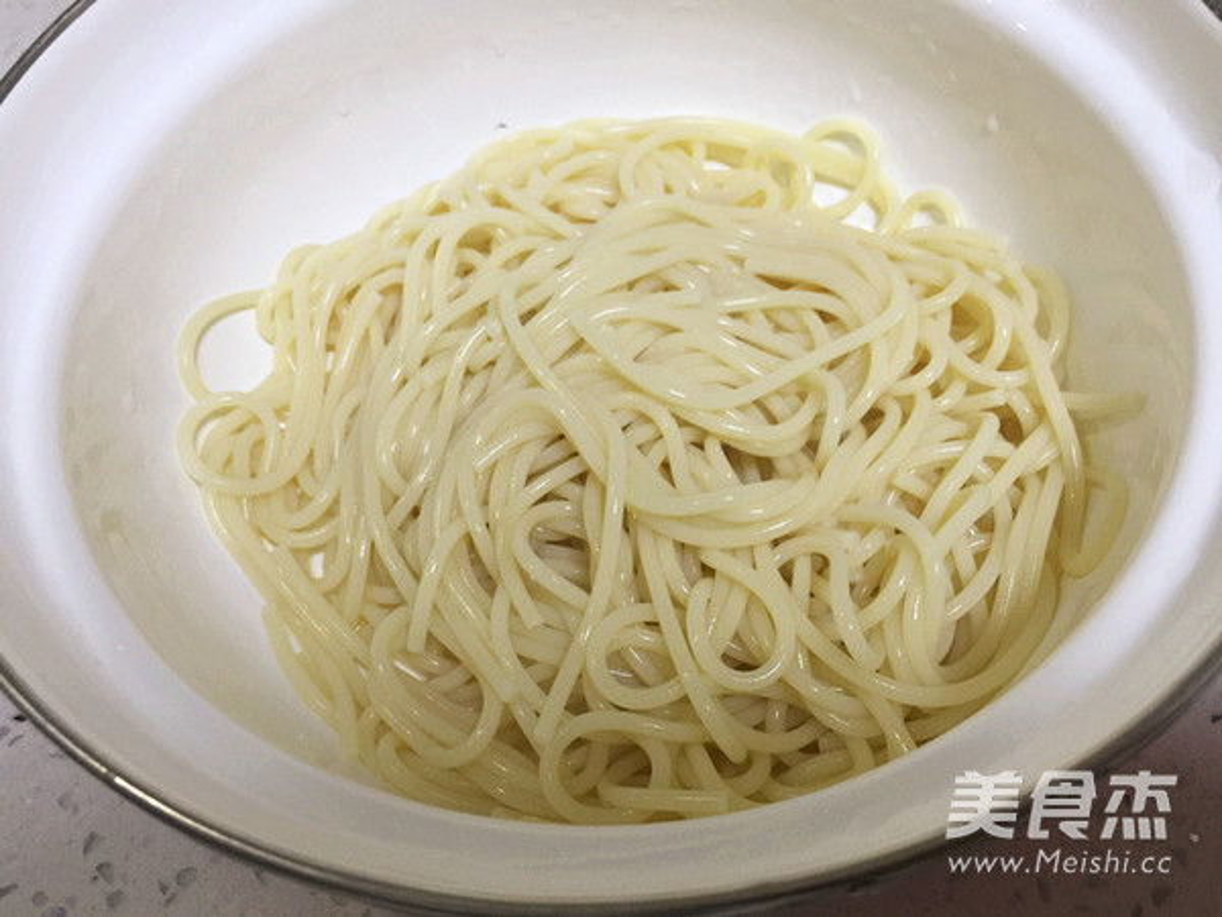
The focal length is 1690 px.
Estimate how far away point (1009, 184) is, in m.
0.261
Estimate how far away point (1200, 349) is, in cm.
21.5
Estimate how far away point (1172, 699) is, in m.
0.185
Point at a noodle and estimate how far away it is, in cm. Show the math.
Position in the image: (650, 469)
Endpoints: (210, 502), (1115, 404)
Apparent size = sqrt((1115 - 210)**2 + (502 - 404)**2) = 910 px
Real size ~ 13.0 cm
Depth = focal length * real size / apparent size = 1690 * 13.0 / 910 = 24.1 cm
